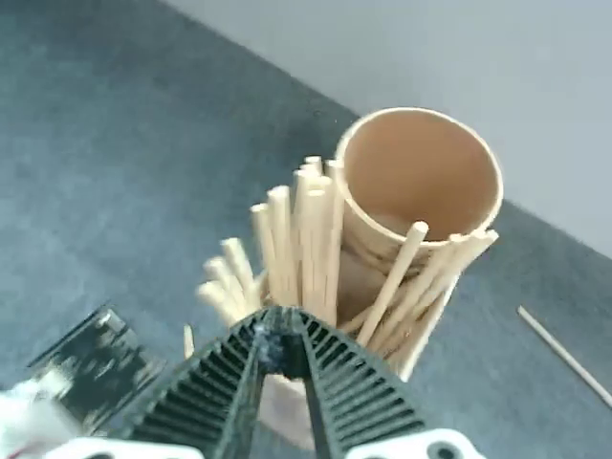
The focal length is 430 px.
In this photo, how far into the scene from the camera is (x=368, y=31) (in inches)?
15.80

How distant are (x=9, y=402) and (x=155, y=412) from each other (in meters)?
0.29

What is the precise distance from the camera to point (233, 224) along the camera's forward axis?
1.269 ft

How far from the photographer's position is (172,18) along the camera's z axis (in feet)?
1.78

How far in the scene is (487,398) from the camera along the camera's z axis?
32.5 cm

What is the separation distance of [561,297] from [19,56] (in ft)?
2.00

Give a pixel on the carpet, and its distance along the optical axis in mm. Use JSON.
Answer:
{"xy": [116, 143], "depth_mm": 425}

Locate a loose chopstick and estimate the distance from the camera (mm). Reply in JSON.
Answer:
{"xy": [564, 356], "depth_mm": 350}

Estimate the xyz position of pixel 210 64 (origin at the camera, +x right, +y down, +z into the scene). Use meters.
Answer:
(-0.121, -0.192, 0.503)

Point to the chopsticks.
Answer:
(308, 240)

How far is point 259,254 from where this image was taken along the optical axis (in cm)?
37.3

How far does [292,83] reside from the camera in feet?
1.64

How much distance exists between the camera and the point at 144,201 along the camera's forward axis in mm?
391

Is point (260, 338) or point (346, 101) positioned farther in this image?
point (346, 101)

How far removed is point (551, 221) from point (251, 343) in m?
0.40

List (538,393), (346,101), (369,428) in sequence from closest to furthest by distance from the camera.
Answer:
(369,428) < (538,393) < (346,101)

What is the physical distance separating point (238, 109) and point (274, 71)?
3.08 inches

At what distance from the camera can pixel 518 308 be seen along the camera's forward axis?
370mm

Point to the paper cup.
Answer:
(421, 181)

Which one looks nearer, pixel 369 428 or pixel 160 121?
pixel 369 428

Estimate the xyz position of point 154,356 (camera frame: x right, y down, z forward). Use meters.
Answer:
(-0.118, 0.093, 0.318)
